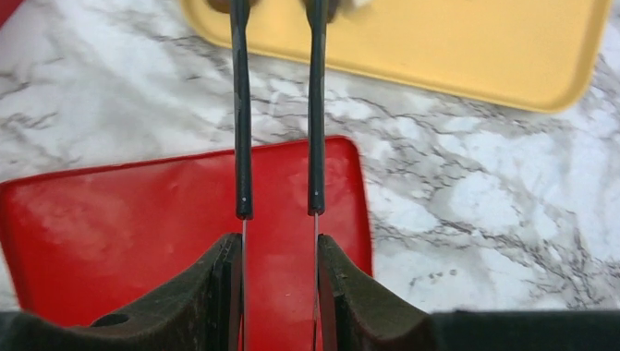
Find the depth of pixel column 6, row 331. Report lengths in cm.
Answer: roughly 3.1cm
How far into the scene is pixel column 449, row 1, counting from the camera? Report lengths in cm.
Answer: roughly 29.6cm
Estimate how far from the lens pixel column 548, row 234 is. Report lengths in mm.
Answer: roughly 344mm
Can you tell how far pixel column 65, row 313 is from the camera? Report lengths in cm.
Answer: roughly 27.1cm
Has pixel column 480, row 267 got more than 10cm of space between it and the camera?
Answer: yep
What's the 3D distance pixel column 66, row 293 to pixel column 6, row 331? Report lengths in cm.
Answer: roughly 28.8cm
